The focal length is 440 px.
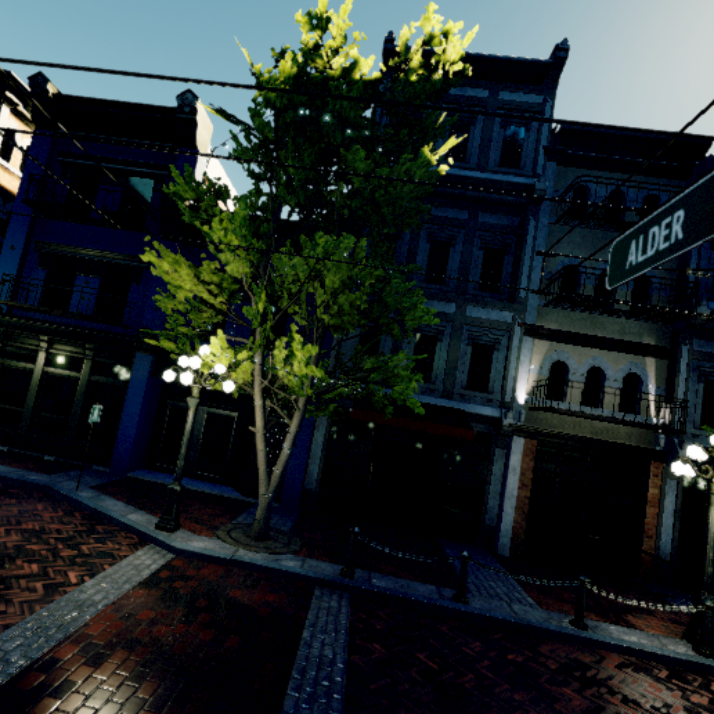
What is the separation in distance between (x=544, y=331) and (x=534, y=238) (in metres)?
2.71

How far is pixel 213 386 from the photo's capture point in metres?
9.04

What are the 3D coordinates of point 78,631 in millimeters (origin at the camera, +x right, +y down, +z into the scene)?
(-3186, 3138, 4806)

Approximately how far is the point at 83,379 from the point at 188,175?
7203mm

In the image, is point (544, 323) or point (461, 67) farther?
point (544, 323)

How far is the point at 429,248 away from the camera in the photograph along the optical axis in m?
13.7

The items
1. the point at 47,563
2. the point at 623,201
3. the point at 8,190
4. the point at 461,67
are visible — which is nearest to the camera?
the point at 47,563

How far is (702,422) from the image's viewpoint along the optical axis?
1251 cm

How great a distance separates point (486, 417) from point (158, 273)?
8.97 metres

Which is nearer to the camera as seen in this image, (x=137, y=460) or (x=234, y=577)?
(x=234, y=577)

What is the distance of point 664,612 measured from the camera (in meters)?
9.71

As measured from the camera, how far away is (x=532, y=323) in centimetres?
1295

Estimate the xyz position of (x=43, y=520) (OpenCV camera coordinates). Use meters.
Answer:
(-5.90, 3.09, 7.90)

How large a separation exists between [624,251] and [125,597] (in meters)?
7.16

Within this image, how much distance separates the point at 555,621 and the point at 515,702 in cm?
290

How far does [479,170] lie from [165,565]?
509 inches

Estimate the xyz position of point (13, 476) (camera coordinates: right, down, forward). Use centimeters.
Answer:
(-805, 280, 979)

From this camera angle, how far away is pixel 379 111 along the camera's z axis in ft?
45.3

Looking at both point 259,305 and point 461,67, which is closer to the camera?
point 259,305

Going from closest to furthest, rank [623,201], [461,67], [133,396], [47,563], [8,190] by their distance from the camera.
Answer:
[47,563], [461,67], [133,396], [623,201], [8,190]

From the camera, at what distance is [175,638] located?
5090 mm

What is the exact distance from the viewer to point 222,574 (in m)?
7.16

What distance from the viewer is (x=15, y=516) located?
7820 mm
